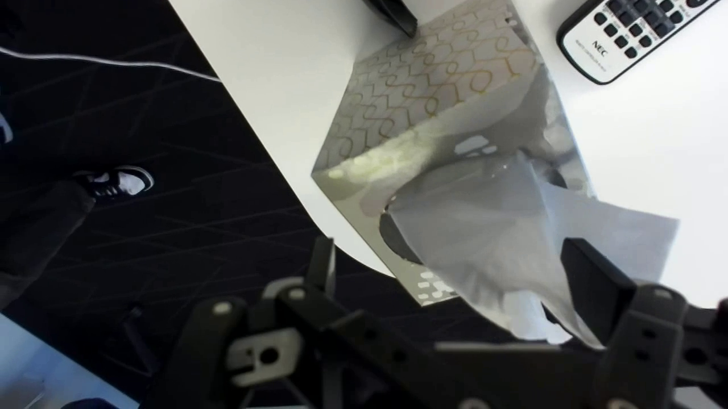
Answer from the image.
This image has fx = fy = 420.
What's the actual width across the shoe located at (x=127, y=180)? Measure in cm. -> Approx. 9.4 centimetres.
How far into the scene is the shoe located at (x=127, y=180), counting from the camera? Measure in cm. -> Approx. 138.6 centimetres.
